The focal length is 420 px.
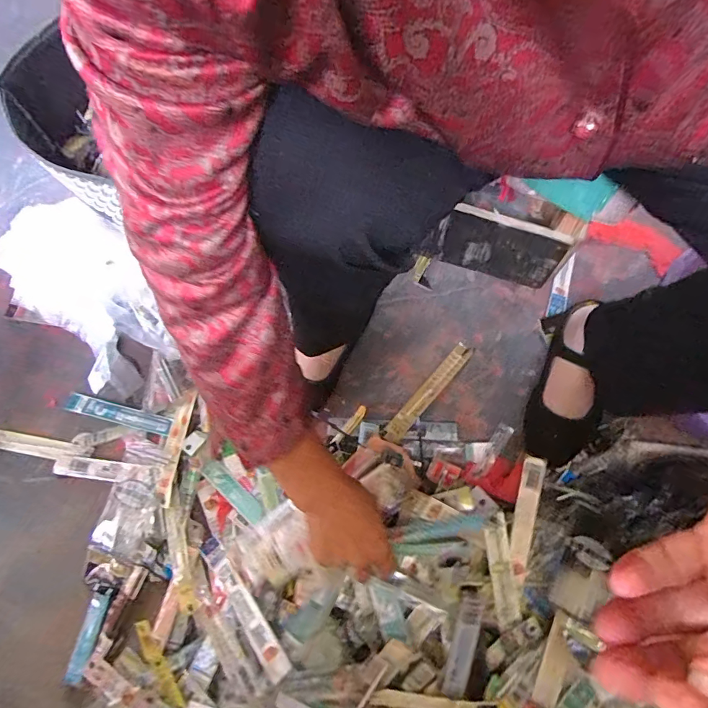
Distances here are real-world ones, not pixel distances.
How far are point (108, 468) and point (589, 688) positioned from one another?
2.063 feet

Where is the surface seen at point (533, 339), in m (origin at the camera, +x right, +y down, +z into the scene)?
(0.261, -0.021, 0.617)

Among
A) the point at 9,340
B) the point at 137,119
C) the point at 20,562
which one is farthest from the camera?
the point at 9,340

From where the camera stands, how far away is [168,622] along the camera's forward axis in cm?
51.5

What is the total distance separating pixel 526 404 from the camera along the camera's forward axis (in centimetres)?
58.0

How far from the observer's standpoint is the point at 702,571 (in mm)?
167

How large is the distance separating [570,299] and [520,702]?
1.653 feet

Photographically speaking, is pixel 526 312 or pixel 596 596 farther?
pixel 526 312

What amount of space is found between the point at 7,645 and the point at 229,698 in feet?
1.192

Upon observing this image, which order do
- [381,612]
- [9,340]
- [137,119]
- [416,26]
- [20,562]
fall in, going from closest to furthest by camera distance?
[416,26], [137,119], [381,612], [20,562], [9,340]

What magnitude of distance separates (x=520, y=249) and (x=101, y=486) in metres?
0.630

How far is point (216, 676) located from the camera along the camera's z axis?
46.2cm

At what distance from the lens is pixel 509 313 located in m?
0.634

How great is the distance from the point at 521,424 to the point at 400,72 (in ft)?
1.640

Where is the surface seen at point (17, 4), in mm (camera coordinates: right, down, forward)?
(-764, -794, 965)

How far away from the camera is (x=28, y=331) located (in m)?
0.649

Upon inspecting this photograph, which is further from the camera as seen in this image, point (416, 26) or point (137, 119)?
point (137, 119)

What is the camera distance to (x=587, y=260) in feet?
2.162

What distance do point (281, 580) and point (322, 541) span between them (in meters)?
0.137

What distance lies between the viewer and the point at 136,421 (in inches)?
23.36

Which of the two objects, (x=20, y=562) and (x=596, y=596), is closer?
(x=596, y=596)

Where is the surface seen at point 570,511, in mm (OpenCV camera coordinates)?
(268, 196, 527)

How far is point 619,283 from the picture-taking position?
63.3 centimetres
